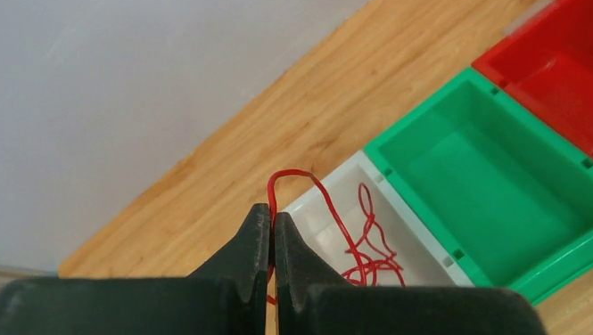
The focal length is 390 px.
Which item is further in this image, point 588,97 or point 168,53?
point 168,53

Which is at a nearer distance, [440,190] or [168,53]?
[440,190]

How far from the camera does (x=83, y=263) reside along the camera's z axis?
1.867 ft

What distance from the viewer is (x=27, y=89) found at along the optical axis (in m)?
0.38

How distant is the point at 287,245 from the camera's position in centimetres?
10.3

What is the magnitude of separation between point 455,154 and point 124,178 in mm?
428

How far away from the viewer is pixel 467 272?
29.4cm

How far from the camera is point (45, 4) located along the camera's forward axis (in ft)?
1.09

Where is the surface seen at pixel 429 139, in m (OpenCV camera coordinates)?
(0.134, -0.028, 0.397)

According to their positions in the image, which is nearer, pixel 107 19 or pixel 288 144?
pixel 107 19

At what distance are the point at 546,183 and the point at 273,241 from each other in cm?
33.5

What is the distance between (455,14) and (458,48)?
49 millimetres

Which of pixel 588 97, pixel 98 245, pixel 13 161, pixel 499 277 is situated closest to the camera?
pixel 499 277

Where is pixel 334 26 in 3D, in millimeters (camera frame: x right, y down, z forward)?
(51, -193, 529)

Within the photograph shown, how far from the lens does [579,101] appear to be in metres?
0.38

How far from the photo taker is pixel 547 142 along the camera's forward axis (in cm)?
30.5

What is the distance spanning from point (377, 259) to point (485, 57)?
21.6cm

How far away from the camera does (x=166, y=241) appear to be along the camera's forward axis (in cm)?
52.0

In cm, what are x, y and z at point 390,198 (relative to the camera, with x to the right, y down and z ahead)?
(8.1, 2.7, 33.9)

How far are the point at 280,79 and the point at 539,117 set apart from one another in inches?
12.79

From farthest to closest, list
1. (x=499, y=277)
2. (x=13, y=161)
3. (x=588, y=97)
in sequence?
(x=13, y=161), (x=588, y=97), (x=499, y=277)

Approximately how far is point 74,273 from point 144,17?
41.0 centimetres

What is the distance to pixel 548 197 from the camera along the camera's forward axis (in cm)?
35.7
